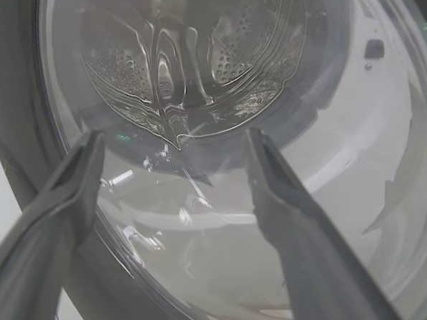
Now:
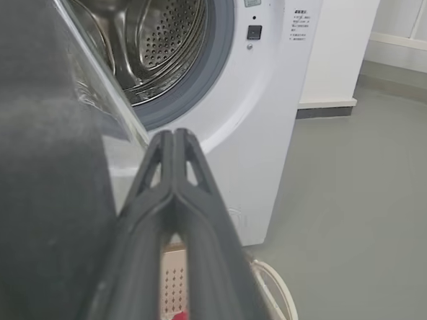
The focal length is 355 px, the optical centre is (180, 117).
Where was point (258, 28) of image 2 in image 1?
[379, 44]
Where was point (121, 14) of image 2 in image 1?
[191, 27]
